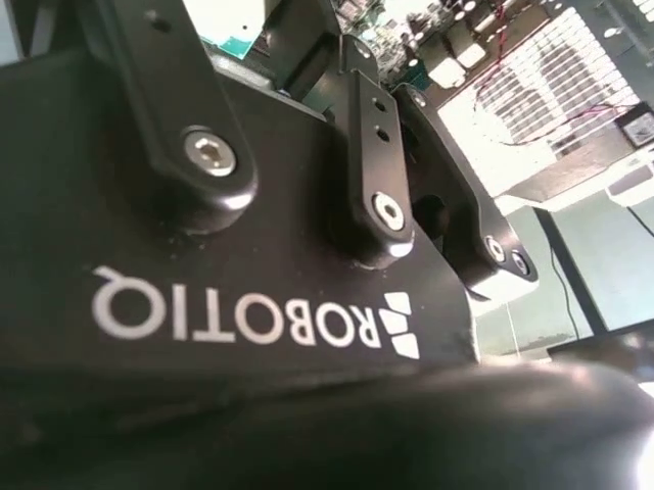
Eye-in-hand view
Input: What is the depth value of the spot at pixel (450, 115) in centimetres? Tell me briefly.
Output: Approximately 26.6 cm.
Input: What distance separates the spot at pixel (246, 271) from the camera in centimetres? Tell me briefly.
Output: Estimated at 6.7 cm.
Input: What's the z-distance of the spot at pixel (226, 231) from the camera in centimetres? Tell me briefly.
Output: It's roughly 6.8 cm from the lens.
Input: Need to know how much deeper the spot at pixel (631, 118) is than the spot at pixel (176, 243). (Unit: centimetres) Tell me briefly.
Output: 12.7 cm farther.
Input: How far back from the lens is the spot at pixel (162, 93) in centimetres? Tell me briefly.
Output: Roughly 6.5 cm.
Input: what depth is the spot at pixel (549, 56) at
(Unit: centimetres) Tell me briefly.
Output: About 23.4 cm.
